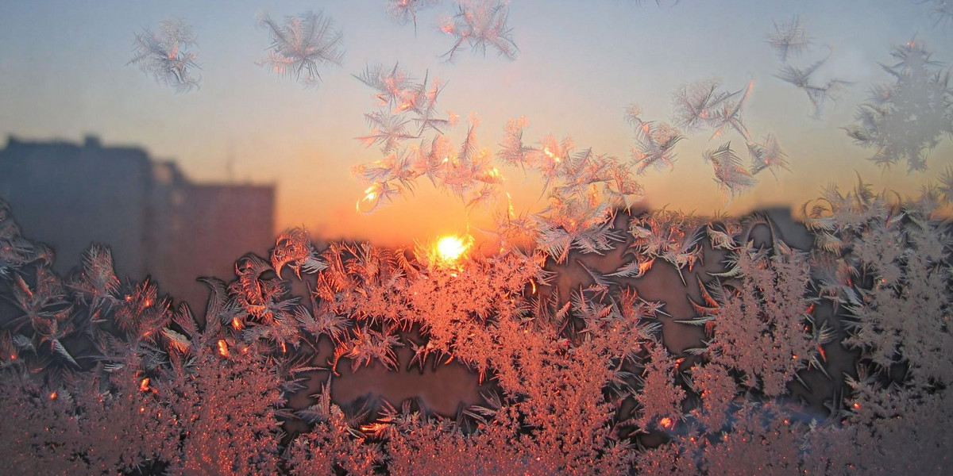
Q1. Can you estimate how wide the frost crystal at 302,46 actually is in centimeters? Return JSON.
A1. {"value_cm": 1.9}

